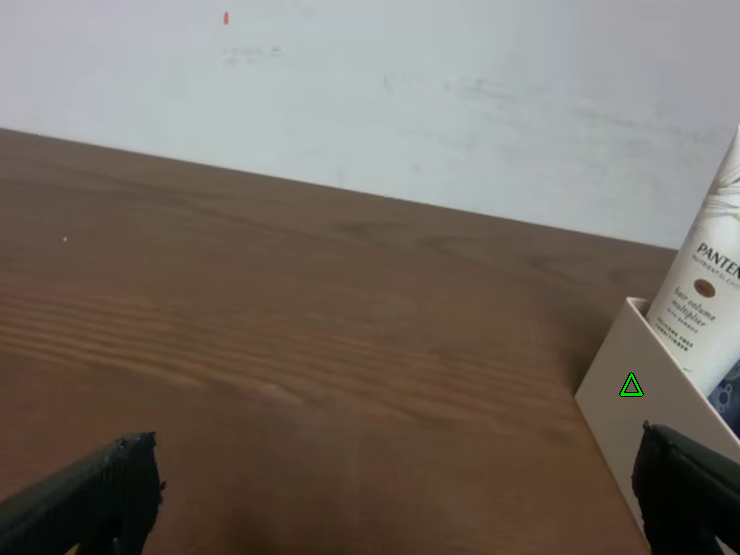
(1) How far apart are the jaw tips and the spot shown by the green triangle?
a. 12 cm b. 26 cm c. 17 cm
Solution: b
